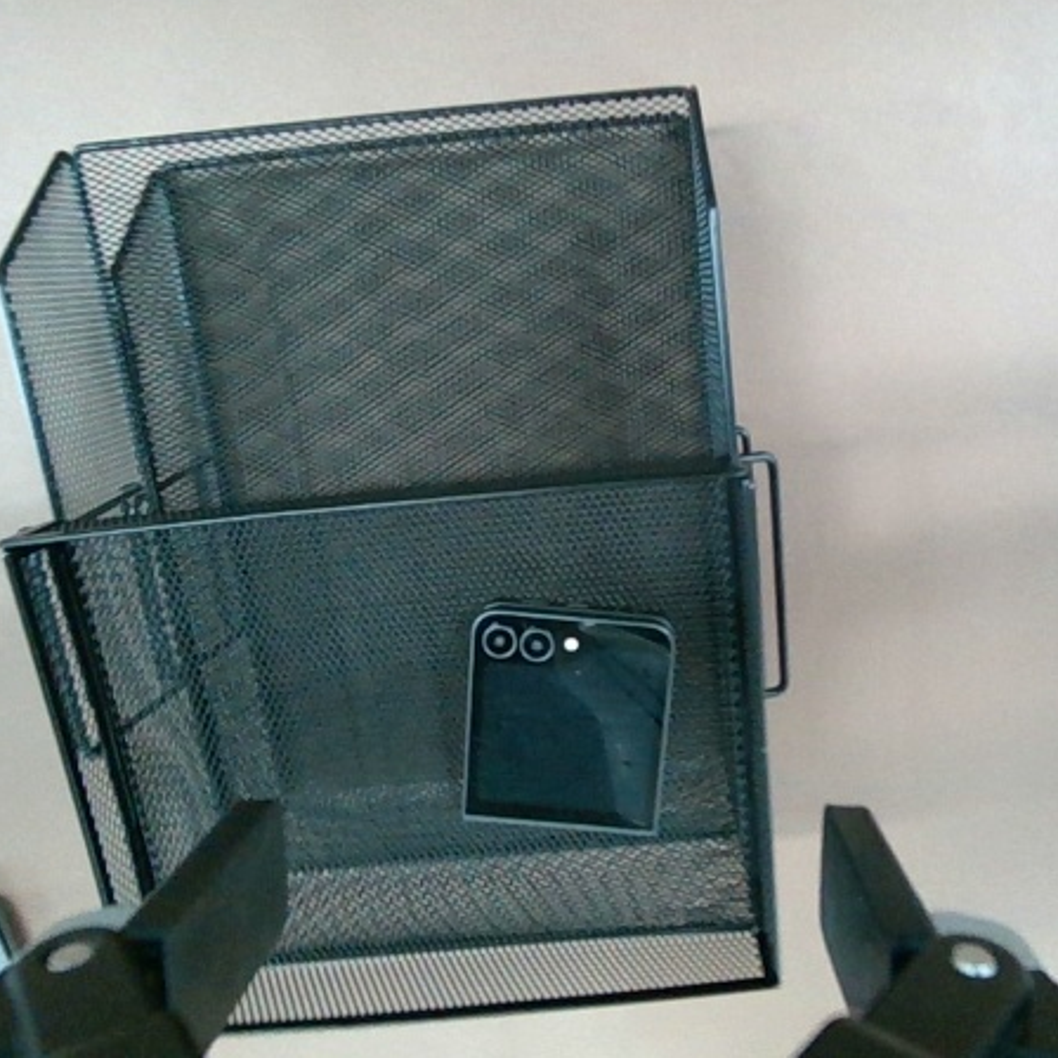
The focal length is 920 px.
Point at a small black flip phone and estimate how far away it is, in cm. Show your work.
Pixel: (570, 721)
Edge pixels: (469, 710), (667, 726)
Apparent size = √((667 - 469)² + (726 - 710)²) = 199 px
True size ≈ 7.1 cm
Distance = focal length · true size / apparent size = 920 · 7.1 / 199 = 32.8 cm
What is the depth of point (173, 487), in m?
0.403
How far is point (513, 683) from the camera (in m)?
0.326
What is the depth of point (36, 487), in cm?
45.0
